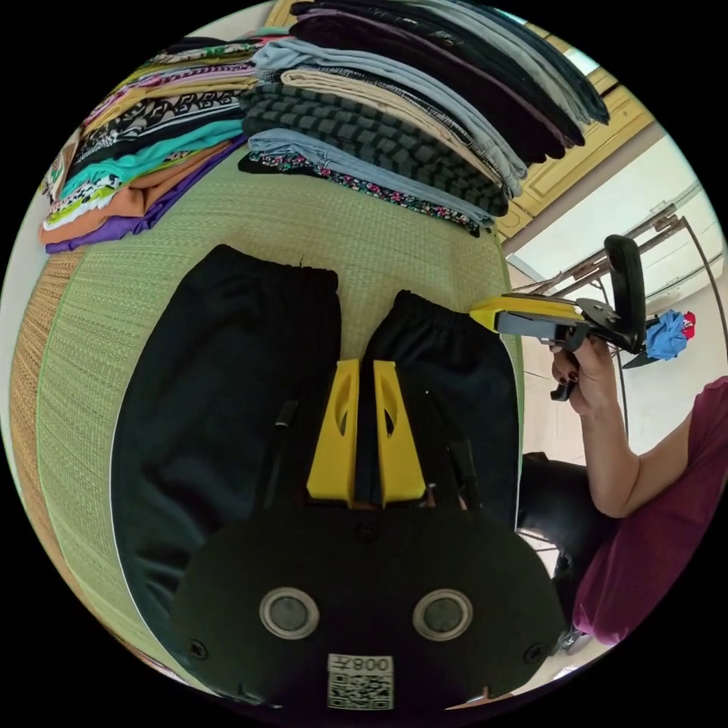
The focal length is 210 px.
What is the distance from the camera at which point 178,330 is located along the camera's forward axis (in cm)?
17.3

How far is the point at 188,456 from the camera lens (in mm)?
153

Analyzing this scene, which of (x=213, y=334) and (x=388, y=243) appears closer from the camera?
(x=213, y=334)

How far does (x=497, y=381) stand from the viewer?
238 mm

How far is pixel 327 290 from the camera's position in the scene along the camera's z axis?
23.0 cm

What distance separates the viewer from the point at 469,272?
0.333 meters

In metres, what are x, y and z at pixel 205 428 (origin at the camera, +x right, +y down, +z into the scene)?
(-0.159, 0.056, 0.167)

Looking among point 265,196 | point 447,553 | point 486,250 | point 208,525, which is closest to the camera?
point 447,553

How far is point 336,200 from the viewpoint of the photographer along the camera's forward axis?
29.1 centimetres

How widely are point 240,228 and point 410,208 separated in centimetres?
29.8

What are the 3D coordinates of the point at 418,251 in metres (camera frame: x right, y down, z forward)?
(0.081, -0.191, 0.308)

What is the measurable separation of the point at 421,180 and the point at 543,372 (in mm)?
2055

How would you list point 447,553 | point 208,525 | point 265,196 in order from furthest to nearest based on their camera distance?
1. point 265,196
2. point 208,525
3. point 447,553

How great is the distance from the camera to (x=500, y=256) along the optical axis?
1.257ft

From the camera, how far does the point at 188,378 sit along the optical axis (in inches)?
6.68

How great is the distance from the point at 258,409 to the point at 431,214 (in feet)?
1.420

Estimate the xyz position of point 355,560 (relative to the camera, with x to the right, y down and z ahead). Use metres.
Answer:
(-0.003, 0.048, 0.041)

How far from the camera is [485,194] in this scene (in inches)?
10.65

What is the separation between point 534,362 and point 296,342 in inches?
80.74

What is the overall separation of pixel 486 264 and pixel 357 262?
273 mm

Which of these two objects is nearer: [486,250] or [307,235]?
[307,235]

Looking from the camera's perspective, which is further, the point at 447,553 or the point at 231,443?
the point at 231,443

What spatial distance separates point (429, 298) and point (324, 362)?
0.585ft
